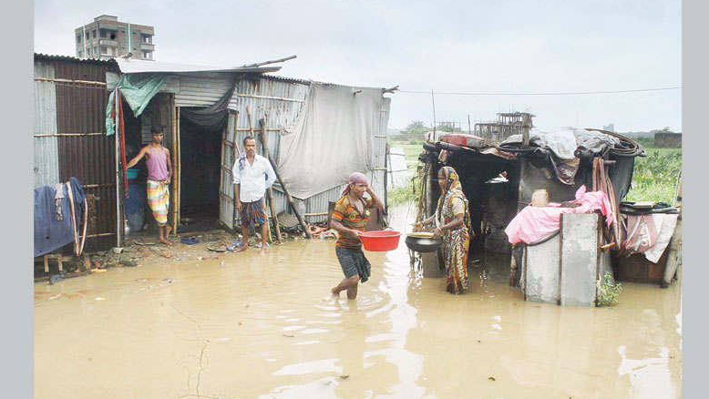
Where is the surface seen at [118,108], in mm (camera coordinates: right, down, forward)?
(-3631, -1398, 7845)

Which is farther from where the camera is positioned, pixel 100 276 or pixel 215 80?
pixel 215 80

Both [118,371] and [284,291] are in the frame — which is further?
[284,291]

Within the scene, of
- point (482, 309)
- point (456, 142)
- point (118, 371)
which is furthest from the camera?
point (456, 142)

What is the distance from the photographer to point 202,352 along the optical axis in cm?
465

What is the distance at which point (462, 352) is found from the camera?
188 inches

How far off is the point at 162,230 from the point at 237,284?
2.75 metres

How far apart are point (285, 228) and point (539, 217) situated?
5644 millimetres

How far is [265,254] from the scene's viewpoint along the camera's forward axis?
29.0ft

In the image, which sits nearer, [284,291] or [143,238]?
[284,291]

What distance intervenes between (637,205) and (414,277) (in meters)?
3.29

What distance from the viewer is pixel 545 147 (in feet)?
22.6

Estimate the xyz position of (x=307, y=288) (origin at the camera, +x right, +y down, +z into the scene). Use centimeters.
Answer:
(-63, 120, 684)

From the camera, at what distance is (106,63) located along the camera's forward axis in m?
7.86

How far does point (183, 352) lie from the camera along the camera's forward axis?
182 inches

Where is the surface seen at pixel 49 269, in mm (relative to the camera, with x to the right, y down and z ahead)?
(-4366, 999, 7293)

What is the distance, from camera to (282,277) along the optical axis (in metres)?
7.39

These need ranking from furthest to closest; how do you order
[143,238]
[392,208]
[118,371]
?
[392,208] > [143,238] > [118,371]

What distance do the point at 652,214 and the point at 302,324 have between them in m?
5.12

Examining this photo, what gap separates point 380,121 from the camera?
12.3 meters

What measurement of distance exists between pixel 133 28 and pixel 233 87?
16031 millimetres

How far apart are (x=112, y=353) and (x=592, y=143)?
6.23 metres

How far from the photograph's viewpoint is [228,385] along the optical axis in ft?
13.2
